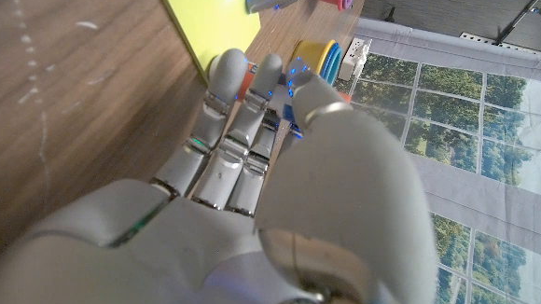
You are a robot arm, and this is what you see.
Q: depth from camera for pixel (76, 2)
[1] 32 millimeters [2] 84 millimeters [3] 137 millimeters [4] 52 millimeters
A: 2
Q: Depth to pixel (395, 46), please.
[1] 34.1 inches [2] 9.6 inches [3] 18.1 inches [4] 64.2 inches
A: 1
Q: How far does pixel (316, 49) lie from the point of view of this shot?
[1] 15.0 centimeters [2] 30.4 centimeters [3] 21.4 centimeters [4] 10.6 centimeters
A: 2
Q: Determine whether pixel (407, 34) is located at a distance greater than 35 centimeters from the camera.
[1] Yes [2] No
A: 1
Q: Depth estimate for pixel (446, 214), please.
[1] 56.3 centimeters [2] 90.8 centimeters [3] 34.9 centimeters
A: 1
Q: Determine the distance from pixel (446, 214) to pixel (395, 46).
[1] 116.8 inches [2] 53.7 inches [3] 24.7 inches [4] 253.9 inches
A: 3
